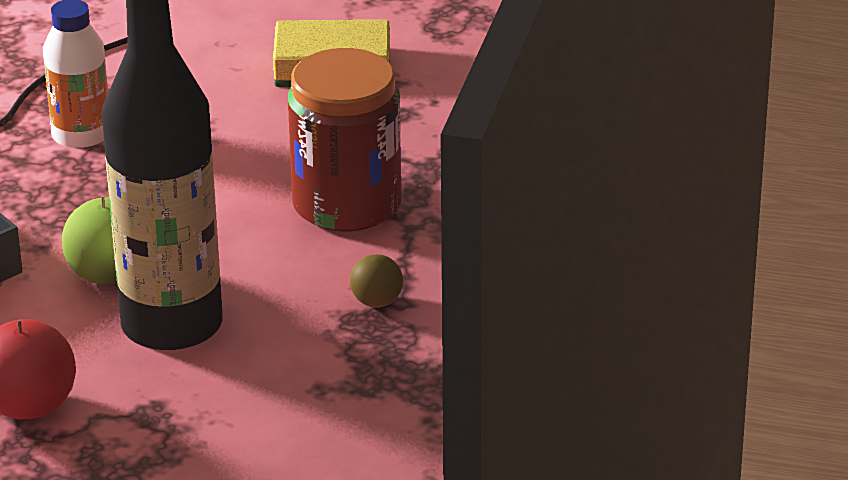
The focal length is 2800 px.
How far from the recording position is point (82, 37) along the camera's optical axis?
7.321 feet

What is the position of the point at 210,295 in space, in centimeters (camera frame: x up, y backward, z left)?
(-4.1, -204.9, 15.6)

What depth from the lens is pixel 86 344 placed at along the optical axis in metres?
2.062

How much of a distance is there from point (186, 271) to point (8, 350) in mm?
146

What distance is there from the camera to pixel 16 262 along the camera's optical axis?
6.983 ft

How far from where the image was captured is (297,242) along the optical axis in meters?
2.166

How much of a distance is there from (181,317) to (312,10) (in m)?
0.493

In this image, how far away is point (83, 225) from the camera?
2089 mm

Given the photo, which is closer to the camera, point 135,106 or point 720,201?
point 135,106

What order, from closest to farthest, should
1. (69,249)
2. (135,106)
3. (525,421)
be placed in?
(525,421) → (135,106) → (69,249)

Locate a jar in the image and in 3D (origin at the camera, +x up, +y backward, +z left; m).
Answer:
[345, 139], at (0.076, -2.121, 0.059)

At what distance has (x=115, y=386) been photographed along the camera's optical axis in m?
2.021

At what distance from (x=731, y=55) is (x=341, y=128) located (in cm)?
36.8

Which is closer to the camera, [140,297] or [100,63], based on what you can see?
[140,297]

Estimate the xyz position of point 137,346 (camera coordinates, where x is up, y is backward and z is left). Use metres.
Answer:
(-0.078, -2.060, 0.211)

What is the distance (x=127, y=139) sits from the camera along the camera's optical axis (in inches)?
76.93

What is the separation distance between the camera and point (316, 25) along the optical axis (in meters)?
2.375

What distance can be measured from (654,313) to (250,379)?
297 millimetres

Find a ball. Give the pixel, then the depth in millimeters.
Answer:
[376,280], 2070 millimeters
